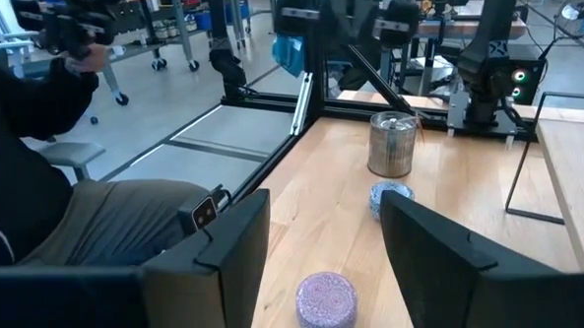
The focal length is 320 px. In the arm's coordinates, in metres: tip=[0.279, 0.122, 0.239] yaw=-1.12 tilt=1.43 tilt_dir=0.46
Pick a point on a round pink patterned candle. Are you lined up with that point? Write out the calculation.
Round pink patterned candle: at (325, 294)
Where the gripper would land if lowered vertically: below the image
Gap right in the image ~ -0.002 m
Gap up in the image ~ 0.124 m
Image right, in the arm's axes = (cos(yaw), sin(yaw)) = (cos(-1.12), sin(-1.12)) = (0.436, -0.900)
Image up, in the arm's axes = (-sin(yaw), cos(yaw)) = (0.900, 0.436)
Move = gap right * image right + gap up * image up = -0.002 * (0.436, -0.900) + 0.124 * (0.900, 0.436) = (0.111, 0.056) m
New position = tip + move = (0.279, 0.122) + (0.111, 0.056) = (0.390, 0.178) m
Distance to move = sqrt(0.111**2 + 0.056**2) = 0.124 m
Lined up (within 0.02 m)? 0.124 >= 0.02, so no
